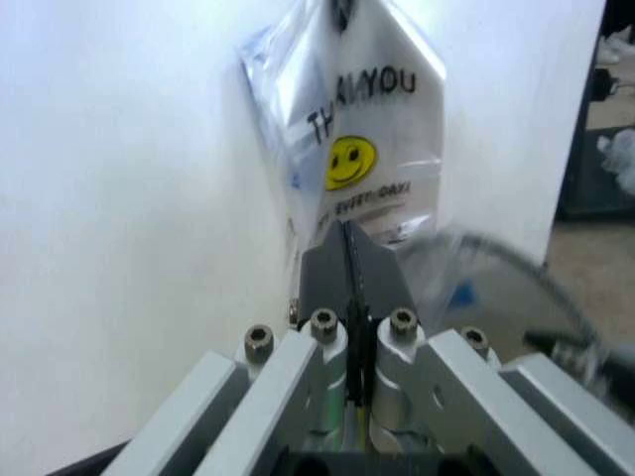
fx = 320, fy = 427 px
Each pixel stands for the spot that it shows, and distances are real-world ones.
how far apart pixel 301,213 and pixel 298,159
approx. 0.053 m
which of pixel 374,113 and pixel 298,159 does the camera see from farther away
pixel 374,113
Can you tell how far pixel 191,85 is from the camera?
approx. 0.413 m
